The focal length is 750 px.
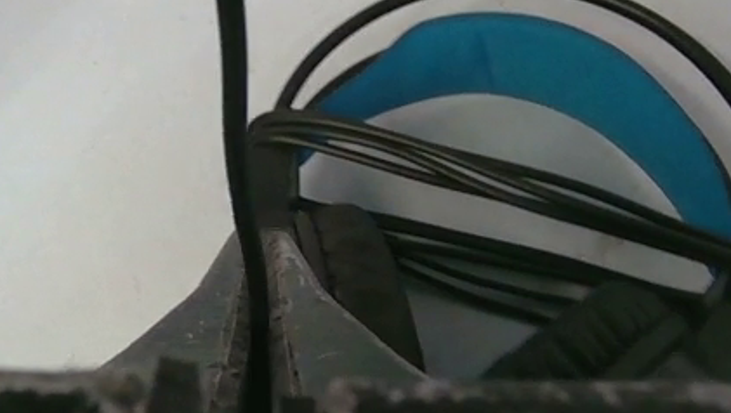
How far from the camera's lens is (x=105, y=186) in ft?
1.072

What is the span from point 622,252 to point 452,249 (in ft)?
0.199

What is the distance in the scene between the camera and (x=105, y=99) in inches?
13.62

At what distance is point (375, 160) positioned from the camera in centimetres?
24.9

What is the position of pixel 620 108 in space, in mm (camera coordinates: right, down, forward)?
(91, -36, 284)

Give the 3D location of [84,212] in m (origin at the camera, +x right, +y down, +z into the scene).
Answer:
(-0.126, 0.003, 0.322)

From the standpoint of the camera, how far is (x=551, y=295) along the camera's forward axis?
281mm

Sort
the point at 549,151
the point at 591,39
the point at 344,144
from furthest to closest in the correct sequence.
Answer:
the point at 549,151, the point at 591,39, the point at 344,144

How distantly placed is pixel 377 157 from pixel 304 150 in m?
0.031

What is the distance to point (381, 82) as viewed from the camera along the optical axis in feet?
0.941

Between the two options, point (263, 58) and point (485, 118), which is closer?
point (485, 118)

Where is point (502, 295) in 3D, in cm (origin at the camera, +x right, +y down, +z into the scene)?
(4.9, 3.2, 28.5)

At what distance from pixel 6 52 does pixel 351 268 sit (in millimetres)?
267

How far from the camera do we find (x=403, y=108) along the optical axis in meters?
0.322

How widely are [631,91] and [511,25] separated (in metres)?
0.048

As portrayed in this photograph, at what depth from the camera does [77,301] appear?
0.305m

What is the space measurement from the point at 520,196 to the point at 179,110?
17.3 centimetres

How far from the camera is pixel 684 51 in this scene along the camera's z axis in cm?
28.1

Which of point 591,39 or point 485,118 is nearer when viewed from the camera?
point 591,39

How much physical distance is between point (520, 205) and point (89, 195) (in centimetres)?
19.4

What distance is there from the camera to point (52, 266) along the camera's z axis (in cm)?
31.3

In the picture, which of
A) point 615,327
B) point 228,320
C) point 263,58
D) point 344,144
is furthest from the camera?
point 263,58

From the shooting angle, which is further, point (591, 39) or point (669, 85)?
point (669, 85)
